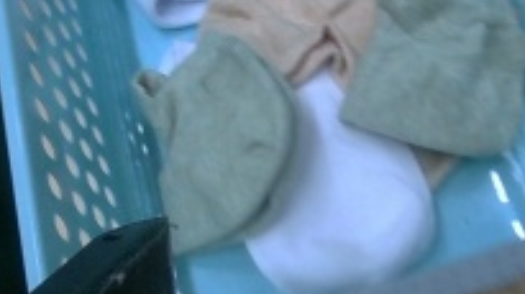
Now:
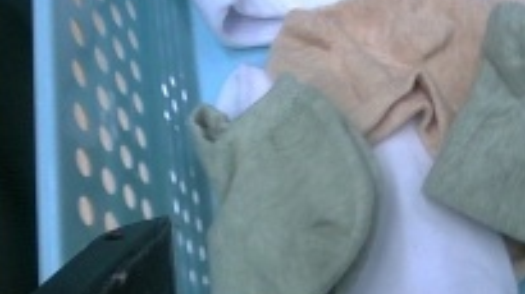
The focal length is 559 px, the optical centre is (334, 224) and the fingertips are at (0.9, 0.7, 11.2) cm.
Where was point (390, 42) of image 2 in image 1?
[301, 6]
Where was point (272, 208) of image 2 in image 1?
[210, 141]
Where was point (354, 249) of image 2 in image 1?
[280, 159]
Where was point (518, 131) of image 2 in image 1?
[412, 60]
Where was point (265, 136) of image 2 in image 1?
[197, 83]
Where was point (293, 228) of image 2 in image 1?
[229, 155]
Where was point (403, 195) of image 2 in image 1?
[323, 125]
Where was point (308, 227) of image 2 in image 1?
[241, 152]
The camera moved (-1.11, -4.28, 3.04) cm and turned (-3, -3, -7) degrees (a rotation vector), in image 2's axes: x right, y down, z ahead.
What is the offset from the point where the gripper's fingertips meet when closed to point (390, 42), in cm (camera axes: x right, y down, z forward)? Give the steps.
In image 1: (301, 6)
Lens distortion: small
Corrected for the turn = (301, 6) rotated by (3, 3, 7) degrees = (359, -29)
Parallax in y = -29 - 42 = -71 px
Pixels from centre = -29 - 224 = -253 px
Depth = (focal length × move down - pixels from centre × move ahead) / parallax = (559 × (-4.28) - (-253) × 3.04) / (-71) = (-2392.52 - (-769.12)) / (-71) = -1623.4 / (-71) = 22.9 cm
Right of the camera = (x - centre x) × depth / focal length = (390 - 334) × 22.9 / 559 = 2.3 cm
Down from the camera = (y - centre y) × depth / focal length = (42 - 224) × 22.9 / 559 = -7.5 cm
Offset = (right, down, depth) - fingertips = (2.3, -7.5, 22.9) - (0.9, 0.7, 11.2) = (1.4, -8.2, 11.7) cm
If I closed now, would that point be between the fingertips? no
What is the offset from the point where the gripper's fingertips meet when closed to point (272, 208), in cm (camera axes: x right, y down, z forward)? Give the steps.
In image 1: (210, 141)
Lens distortion: small
Corrected for the turn = (210, 141) rotated by (3, 3, 7) degrees = (252, 99)
Parallax in y = 99 - 208 = -109 px
Pixels from centre = 99 - 224 = -125 px
Depth = (focal length × move down - pixels from centre × move ahead) / parallax = (559 × (-4.28) - (-125) × 3.04) / (-109) = (-2392.52 - (-380)) / (-109) = -2012.52 / (-109) = 18.5 cm
Right of the camera = (x - centre x) × depth / focal length = (272 - 334) × 18.5 / 559 = -2.1 cm
Down from the camera = (y - centre y) × depth / focal length = (208 - 224) × 18.5 / 559 = -0.5 cm
Offset = (right, down, depth) - fingertips = (-2.1, -0.5, 18.5) - (0.9, 0.7, 11.2) = (-3.0, -1.2, 7.3) cm
If I closed now, would that point be between the fingertips? no
